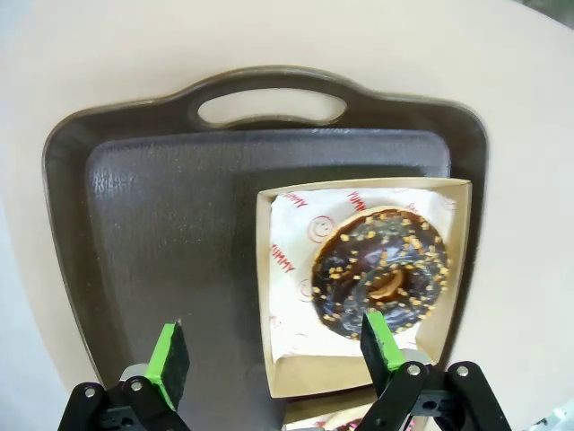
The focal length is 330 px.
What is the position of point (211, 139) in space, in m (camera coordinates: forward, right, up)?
(0.189, -0.046, 0.049)

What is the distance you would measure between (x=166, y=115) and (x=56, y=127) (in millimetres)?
69

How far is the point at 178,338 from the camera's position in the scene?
4.74 inches

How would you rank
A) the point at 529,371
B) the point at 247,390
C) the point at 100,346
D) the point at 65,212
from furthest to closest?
the point at 529,371 → the point at 247,390 → the point at 100,346 → the point at 65,212

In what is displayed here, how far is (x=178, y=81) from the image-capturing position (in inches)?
7.05

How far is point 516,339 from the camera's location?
0.278 m

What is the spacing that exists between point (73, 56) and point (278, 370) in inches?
10.49

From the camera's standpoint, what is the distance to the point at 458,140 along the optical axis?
0.197 m

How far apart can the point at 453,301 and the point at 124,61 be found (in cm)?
27.6

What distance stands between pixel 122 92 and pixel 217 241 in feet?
0.376

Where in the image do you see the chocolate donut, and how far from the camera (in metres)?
[381,272], 0.184 metres

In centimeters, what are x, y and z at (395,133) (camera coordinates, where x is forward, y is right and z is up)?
(20.0, 7.2, 5.7)

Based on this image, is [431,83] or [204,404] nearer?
[431,83]

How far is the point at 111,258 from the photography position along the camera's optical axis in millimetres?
202

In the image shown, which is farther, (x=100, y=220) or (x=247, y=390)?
(x=247, y=390)

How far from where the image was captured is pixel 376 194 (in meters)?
0.200

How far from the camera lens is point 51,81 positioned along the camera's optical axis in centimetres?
16.6

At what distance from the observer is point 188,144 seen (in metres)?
0.189
